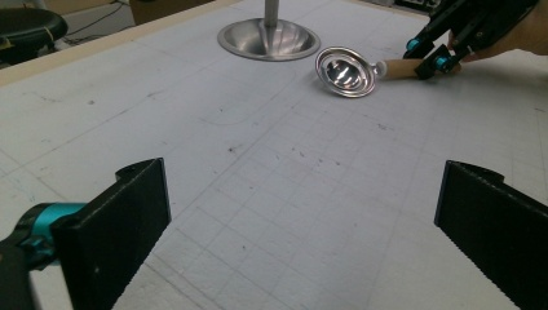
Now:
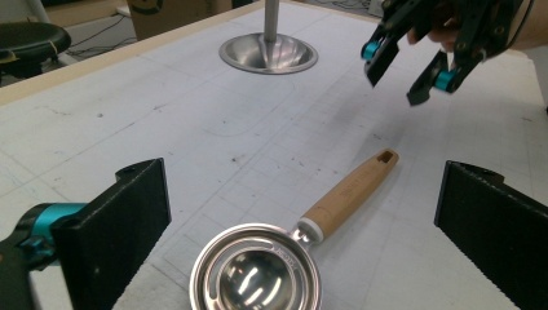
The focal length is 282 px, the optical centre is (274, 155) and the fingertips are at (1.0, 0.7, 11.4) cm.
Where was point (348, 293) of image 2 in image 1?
[350, 293]
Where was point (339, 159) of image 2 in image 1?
[342, 150]
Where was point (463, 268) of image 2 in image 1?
[472, 266]
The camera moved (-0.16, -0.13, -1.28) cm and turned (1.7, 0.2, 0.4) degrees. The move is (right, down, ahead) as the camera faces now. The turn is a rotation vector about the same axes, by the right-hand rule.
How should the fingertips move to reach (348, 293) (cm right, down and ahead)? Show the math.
Same point in image 1: (350, 293)
Lens distortion: small, but there's too little parallax to triangulate reliably
Estimated depth: about 16.7 cm
Right of the camera = (x - centre x) * depth / focal length = (348 - 274) * 16.7 / 282 = 4.4 cm
Down from the camera = (y - centre y) * depth / focal length = (293 - 155) * 16.7 / 282 = 8.2 cm
Offset = (right, down, depth) - fingertips = (4.4, 8.2, 16.7) - (1.0, 0.7, 11.4) = (3.4, 7.5, 5.3) cm
Is that point where the fingertips would close? no
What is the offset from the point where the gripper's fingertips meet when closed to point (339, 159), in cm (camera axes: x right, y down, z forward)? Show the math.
Same point in image 1: (342, 150)
Lens distortion: small
Corrected for the turn = (342, 150) rotated by (-1.7, -0.2, -0.4) degrees = (341, 158)
Disparity in x = 341 - 339 = 2 px, too small to triangulate
Estimated depth: about 25.6 cm
Right of the camera = (x - centre x) * depth / focal length = (339 - 274) * 25.6 / 282 = 5.9 cm
Down from the camera = (y - centre y) * depth / focal length = (159 - 155) * 25.6 / 282 = 0.4 cm
Offset = (right, down, depth) - fingertips = (5.9, 0.4, 25.6) - (1.0, 0.7, 11.4) = (4.9, -0.3, 14.2) cm
Is that point where the fingertips would close? no
